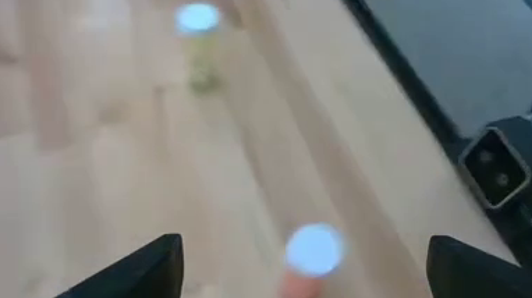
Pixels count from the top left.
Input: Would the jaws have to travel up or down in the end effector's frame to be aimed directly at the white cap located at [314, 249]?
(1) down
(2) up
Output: (1) down
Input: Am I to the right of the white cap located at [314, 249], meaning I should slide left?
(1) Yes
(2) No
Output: (2) No
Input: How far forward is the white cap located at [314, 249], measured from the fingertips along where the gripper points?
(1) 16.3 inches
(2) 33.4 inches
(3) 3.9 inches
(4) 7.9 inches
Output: (3) 3.9 inches
